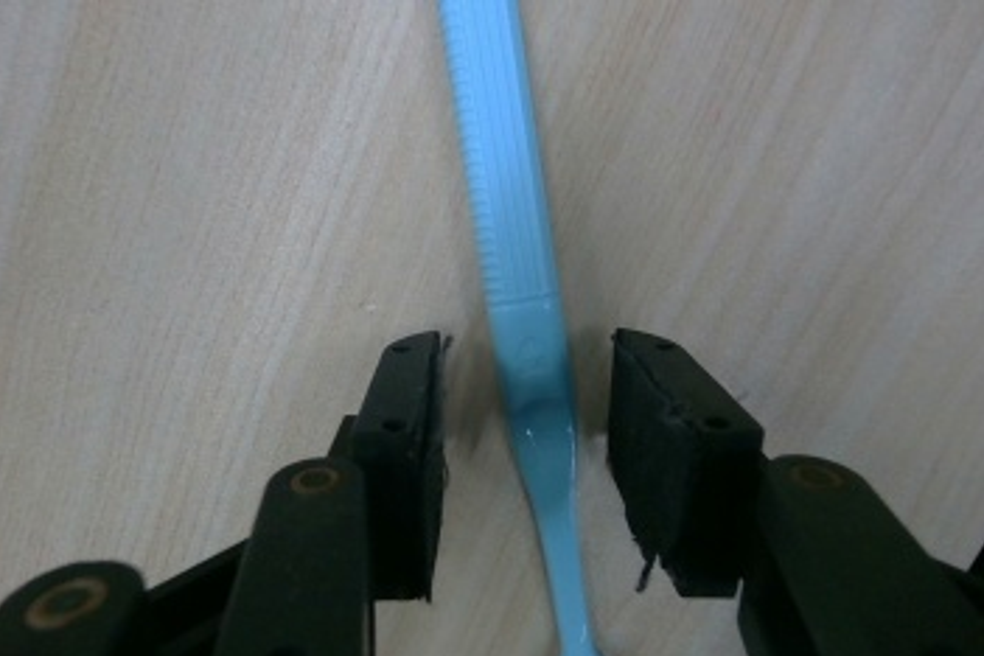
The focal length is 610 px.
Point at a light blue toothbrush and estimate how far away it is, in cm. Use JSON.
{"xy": [514, 203], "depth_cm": 10.5}
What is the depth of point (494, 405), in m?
0.12
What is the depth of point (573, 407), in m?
0.11
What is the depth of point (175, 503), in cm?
11.9
